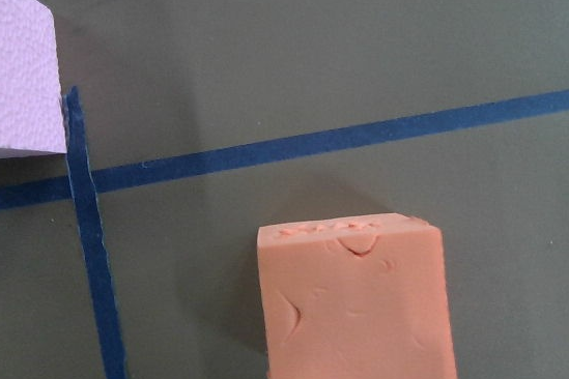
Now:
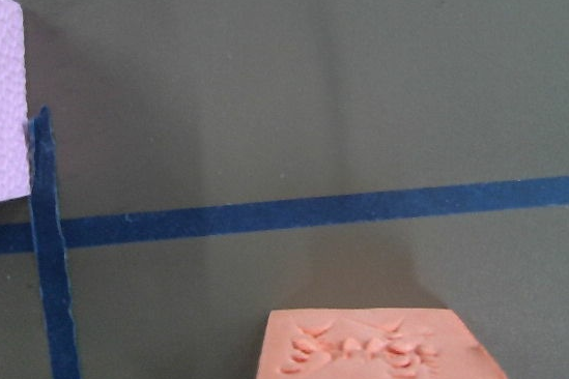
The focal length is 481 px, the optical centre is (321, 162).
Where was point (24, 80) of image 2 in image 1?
[57, 66]
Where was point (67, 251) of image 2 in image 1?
[98, 195]
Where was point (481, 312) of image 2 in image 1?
[417, 213]
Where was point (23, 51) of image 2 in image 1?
[55, 45]
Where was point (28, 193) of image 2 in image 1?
[65, 151]
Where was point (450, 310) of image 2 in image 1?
[393, 213]
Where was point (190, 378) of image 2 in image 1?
[201, 286]
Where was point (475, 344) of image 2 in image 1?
[408, 218]
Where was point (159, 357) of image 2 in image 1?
[175, 272]
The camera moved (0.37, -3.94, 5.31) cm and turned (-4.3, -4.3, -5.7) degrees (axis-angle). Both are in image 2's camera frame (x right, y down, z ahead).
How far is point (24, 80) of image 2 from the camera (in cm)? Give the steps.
In image 1: (57, 66)
Lens distortion: small
With the camera's turn undone = (57, 66) rotated by (4.3, 4.3, 5.7) degrees = (110, 8)
Shift in x = 110 - 24 = 86 px
Pixels from centre = 110 - 321 = -211 px
Depth = (focal length * move right - pixels from centre * move ahead) / shift = (481 * 0.37 - (-211) * 5.31) / 86 = (177.97 - (-1120.41)) / 86 = 1298.38 / 86 = 15.1 cm
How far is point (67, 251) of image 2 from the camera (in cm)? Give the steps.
In image 1: (98, 195)
Lens distortion: small
With the camera's turn undone = (98, 195) rotated by (4.3, 4.3, 5.7) degrees = (140, 139)
Shift in y = 139 - 251 = -112 px
Pixels from centre = 139 - 162 = -23 px
Depth = (focal length * move down - pixels from centre * move ahead) / shift = (481 * (-3.94) - (-23) * 5.31) / (-112) = (-1895.14 - (-122.13)) / (-112) = -1773.01 / (-112) = 15.8 cm
